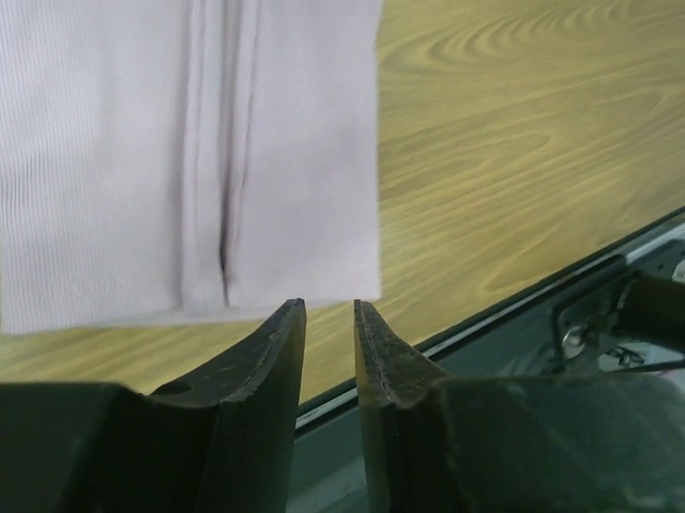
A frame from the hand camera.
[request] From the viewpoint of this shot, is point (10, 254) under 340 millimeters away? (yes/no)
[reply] yes
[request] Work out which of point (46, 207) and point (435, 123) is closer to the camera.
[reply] point (46, 207)
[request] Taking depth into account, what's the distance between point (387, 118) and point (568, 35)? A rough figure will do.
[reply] 172 millimeters
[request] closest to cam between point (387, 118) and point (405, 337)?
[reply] point (387, 118)
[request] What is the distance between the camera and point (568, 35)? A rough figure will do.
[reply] 309 millimeters
